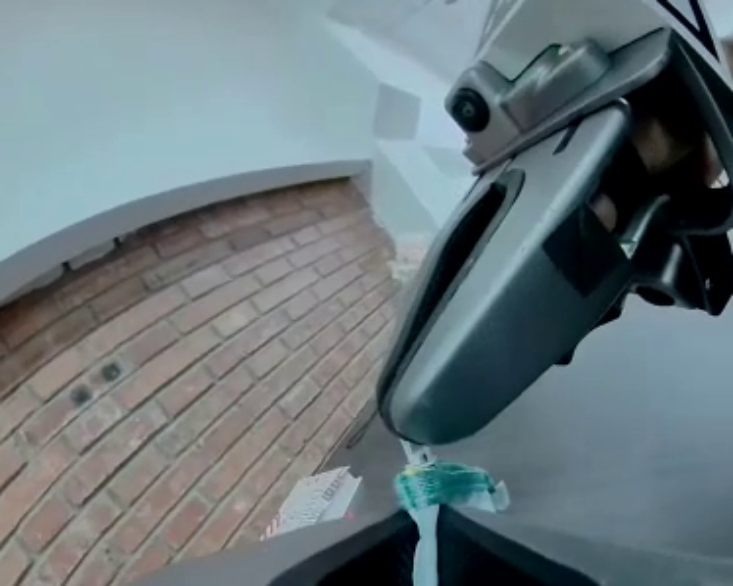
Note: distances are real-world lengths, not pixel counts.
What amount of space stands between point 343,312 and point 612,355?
0.737 meters

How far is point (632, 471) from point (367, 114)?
52.17 inches

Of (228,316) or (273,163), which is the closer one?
(228,316)

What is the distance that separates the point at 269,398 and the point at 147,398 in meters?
0.257

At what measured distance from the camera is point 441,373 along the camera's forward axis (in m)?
0.082

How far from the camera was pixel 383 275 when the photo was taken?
1.144 m

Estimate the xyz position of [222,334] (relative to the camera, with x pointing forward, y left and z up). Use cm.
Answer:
(66.9, 33.2, -8.4)

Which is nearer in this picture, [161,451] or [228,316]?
[161,451]

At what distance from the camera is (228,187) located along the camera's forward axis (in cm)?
75.2

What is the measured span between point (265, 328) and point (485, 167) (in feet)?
2.295

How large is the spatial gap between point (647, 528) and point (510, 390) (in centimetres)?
20.8

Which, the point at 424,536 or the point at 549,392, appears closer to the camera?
the point at 424,536

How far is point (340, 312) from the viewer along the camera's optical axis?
91.7 centimetres

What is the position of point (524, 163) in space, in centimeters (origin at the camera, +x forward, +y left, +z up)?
(10.5, -5.9, 5.3)

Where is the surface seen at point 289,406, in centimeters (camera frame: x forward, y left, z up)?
(67.4, 19.0, -26.2)

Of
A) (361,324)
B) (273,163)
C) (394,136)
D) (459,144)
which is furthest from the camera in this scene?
(459,144)

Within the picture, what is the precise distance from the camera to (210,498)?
18.60 inches

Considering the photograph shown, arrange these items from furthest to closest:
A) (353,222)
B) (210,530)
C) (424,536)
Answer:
(353,222) → (210,530) → (424,536)

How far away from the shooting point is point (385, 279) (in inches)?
44.78

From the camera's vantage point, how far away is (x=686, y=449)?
136 millimetres

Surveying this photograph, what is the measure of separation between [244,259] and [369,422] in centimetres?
53.4

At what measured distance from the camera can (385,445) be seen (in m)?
0.526

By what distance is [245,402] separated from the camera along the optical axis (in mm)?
621
